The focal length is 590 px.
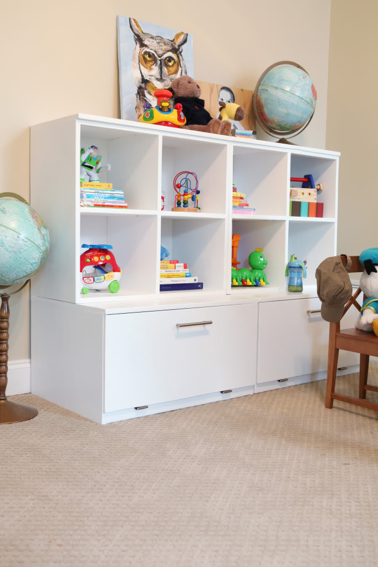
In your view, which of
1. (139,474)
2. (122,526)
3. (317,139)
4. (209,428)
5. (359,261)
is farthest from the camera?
(317,139)

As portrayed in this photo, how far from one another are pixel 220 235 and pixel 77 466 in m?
1.32

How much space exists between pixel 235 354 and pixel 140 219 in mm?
714

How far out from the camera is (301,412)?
242 centimetres

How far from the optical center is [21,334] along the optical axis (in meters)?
2.59

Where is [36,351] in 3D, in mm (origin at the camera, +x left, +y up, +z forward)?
(657, -293, 2557)

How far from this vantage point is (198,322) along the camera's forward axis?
2402mm

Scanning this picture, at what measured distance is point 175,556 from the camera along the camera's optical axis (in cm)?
132

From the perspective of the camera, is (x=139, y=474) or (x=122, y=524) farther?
(x=139, y=474)

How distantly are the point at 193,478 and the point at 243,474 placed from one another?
15cm

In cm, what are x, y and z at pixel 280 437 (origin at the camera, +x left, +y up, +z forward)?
(-33, -55, 211)

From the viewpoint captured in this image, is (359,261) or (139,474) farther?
(359,261)

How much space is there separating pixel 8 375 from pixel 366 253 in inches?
63.8

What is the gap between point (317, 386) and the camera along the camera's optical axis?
2844 mm

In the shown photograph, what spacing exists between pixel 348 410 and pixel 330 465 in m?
0.63

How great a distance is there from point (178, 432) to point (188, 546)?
780 millimetres

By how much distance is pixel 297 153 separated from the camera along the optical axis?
3.02 meters

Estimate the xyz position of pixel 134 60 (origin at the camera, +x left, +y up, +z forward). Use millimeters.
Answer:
(256, 1046, 2789)

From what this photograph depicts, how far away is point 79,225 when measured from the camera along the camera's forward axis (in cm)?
230

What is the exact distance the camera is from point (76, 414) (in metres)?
2.29

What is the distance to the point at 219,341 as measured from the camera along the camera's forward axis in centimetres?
248

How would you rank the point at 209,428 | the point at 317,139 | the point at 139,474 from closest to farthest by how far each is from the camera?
the point at 139,474 → the point at 209,428 → the point at 317,139

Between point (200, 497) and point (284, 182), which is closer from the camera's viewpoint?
point (200, 497)
